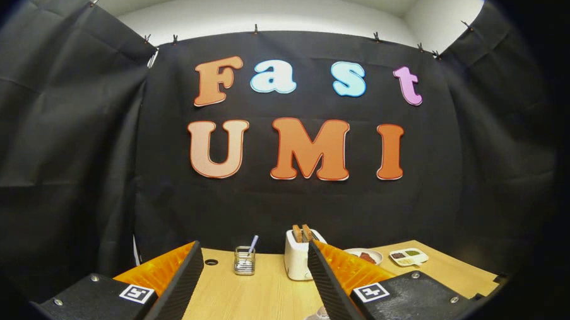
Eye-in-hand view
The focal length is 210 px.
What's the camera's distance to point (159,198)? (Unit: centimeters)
86.4cm
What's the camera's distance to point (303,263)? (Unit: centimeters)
58.4cm
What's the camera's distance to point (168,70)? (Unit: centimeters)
97.3cm
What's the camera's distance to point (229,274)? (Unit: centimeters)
60.1cm
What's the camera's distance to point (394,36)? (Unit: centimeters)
117.2cm
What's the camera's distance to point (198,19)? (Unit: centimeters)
107.7cm
